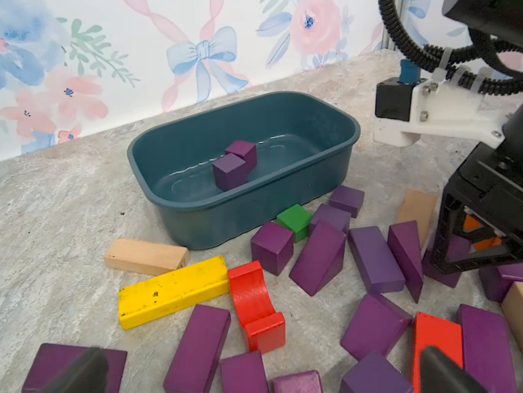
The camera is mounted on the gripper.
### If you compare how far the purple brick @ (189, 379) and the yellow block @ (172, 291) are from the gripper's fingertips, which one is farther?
yellow block

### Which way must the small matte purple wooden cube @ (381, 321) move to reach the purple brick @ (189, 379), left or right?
left

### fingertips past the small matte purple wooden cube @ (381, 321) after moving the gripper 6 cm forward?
no

